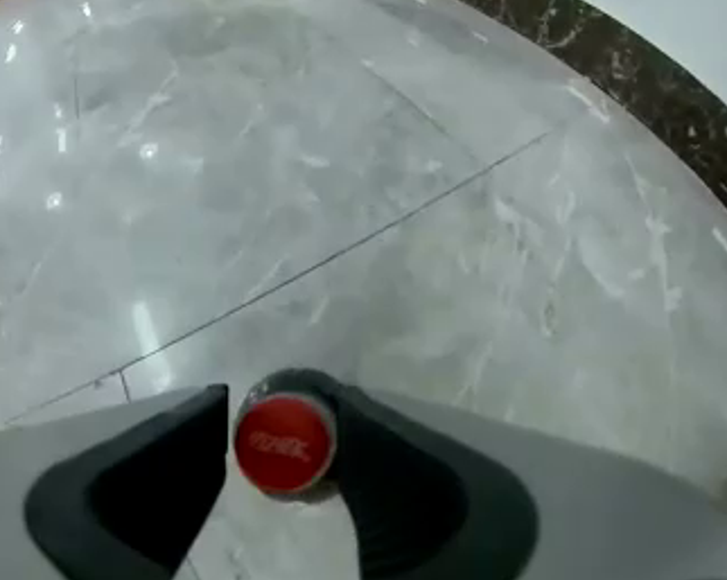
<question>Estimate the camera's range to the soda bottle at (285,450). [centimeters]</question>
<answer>Around 10.4 cm.</answer>
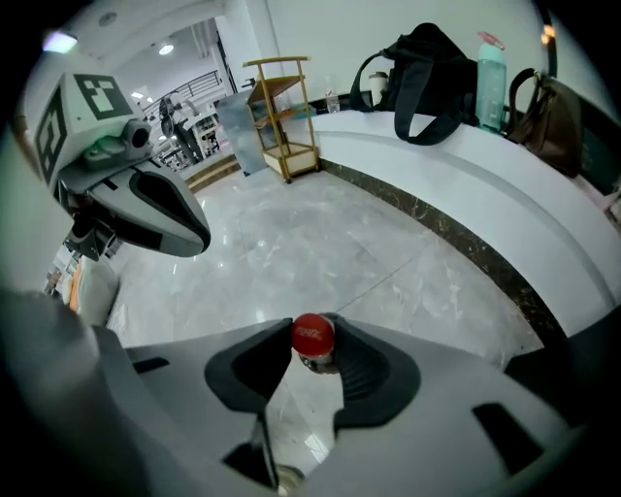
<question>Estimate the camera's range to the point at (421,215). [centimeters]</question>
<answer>Around 51.0 cm.</answer>
